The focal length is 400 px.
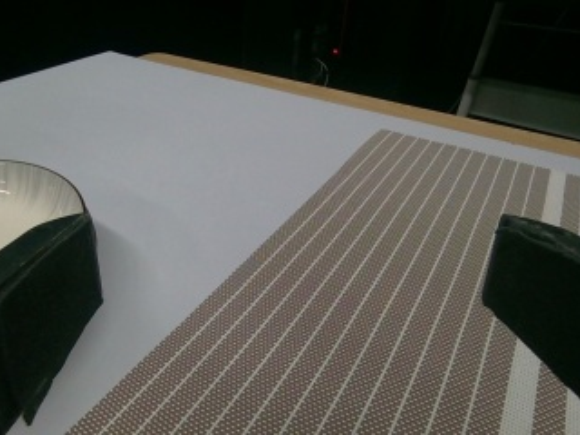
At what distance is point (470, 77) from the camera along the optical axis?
1521mm

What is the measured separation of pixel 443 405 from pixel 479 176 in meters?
0.217

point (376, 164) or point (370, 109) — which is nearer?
point (376, 164)

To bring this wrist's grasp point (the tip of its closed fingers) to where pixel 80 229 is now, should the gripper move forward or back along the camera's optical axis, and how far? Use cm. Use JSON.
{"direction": "back", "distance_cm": 3.8}

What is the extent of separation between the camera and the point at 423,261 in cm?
25.3

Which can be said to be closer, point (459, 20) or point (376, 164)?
point (376, 164)

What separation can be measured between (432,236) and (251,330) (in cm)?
14.1

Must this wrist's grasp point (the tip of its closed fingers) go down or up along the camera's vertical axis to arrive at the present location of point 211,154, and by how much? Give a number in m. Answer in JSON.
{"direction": "up", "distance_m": 0.064}

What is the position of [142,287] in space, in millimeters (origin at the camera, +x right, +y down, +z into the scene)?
(-88, 42, 228)

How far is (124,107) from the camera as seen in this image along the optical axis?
440 mm

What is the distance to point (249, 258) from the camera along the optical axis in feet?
0.823

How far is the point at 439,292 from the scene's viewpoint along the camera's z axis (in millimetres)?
232

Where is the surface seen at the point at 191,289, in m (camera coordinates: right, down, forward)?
(-0.058, 0.042, 0.228)

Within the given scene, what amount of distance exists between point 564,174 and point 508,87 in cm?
134.4

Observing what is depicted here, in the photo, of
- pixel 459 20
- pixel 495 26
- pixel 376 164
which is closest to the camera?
pixel 376 164

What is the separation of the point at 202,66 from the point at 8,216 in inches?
17.64

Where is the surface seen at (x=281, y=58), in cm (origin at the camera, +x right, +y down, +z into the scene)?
(-3.6, -64.6, 160.5)

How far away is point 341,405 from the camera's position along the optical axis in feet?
0.581

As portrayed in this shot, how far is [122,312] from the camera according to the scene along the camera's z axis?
0.695ft

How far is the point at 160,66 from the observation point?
0.564 metres

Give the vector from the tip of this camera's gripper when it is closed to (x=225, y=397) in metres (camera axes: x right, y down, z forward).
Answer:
(-0.029, 0.076, 0.065)

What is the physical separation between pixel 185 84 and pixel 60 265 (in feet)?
1.598

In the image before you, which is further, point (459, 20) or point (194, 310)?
point (459, 20)

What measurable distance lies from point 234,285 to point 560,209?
246 mm

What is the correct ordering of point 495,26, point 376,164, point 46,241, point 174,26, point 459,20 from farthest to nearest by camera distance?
point 459,20, point 495,26, point 174,26, point 376,164, point 46,241

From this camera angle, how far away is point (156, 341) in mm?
199

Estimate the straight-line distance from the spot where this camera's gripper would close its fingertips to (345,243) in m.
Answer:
0.156
